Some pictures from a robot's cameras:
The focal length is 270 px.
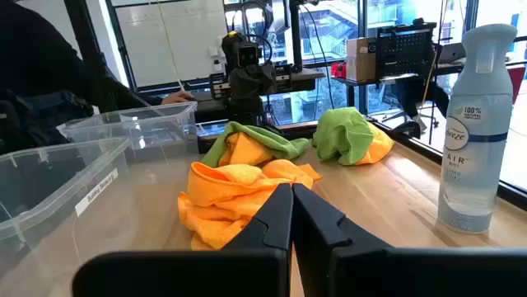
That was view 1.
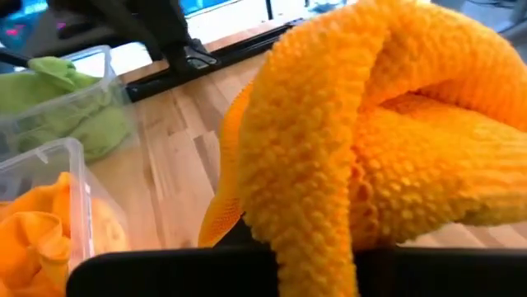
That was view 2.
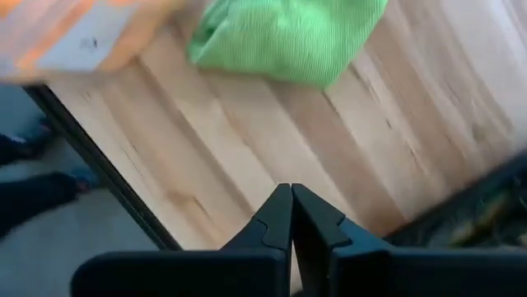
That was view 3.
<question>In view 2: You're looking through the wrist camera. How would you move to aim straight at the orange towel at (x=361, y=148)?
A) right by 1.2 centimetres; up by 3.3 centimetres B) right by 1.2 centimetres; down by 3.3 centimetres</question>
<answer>A</answer>
